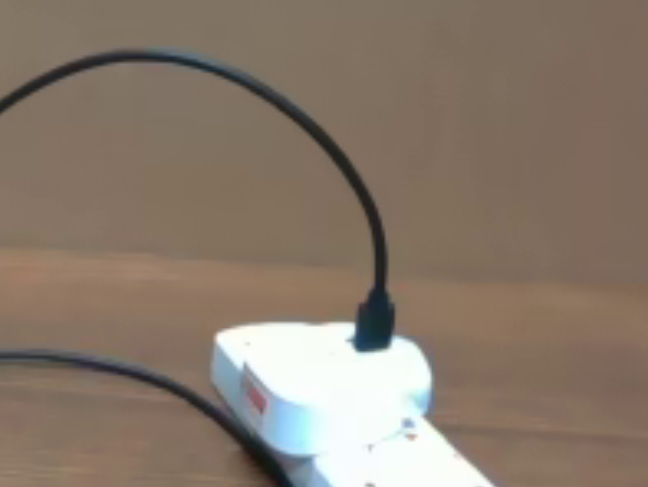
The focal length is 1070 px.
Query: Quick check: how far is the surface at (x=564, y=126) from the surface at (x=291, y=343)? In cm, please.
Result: 27.0
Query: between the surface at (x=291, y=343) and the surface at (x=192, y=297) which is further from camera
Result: surface at (x=192, y=297)
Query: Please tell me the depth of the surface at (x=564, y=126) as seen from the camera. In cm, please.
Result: 64.4
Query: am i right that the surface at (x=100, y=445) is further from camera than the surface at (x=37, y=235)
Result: no
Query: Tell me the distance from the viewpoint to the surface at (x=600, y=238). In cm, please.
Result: 67.6
